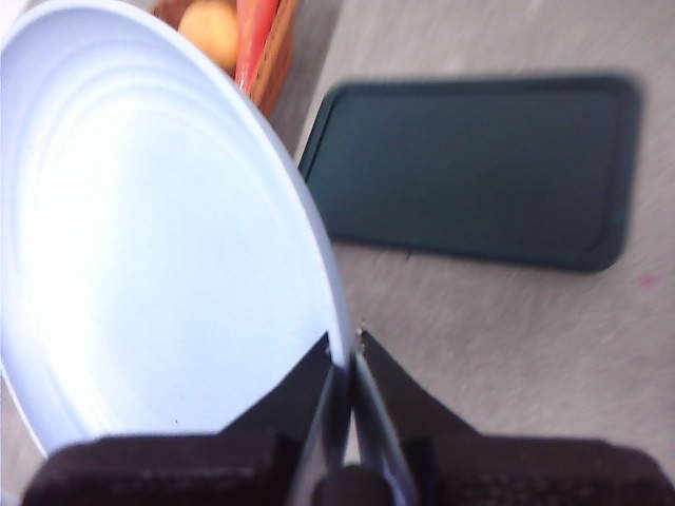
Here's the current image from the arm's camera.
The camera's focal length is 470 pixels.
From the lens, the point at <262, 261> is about 16.4 centimeters away.
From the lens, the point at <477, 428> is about 30.7 centimeters away.
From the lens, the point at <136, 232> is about 19.3 centimeters away.
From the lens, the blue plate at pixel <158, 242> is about 18.8 centimeters away.
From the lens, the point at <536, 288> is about 33.0 centimeters away.
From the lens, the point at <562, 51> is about 40.3 centimeters away.
